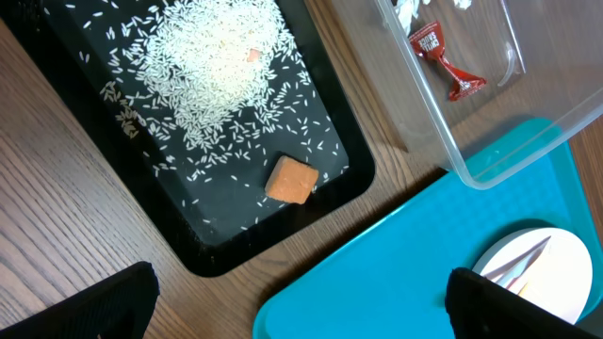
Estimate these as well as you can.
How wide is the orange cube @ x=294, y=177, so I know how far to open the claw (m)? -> 0.039 metres
